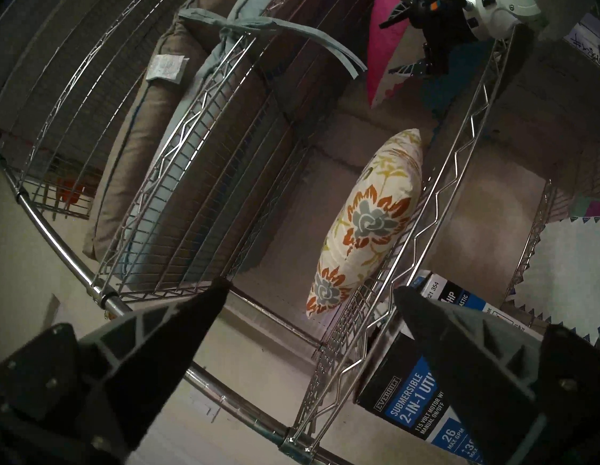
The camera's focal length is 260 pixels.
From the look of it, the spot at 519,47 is 41.3cm from the camera.
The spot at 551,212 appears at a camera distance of 60.3cm.
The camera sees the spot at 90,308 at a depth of 97.4cm.
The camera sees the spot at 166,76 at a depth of 40.8cm.
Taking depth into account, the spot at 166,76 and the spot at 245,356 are 76.9cm apart.
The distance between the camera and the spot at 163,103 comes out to 44.4cm.
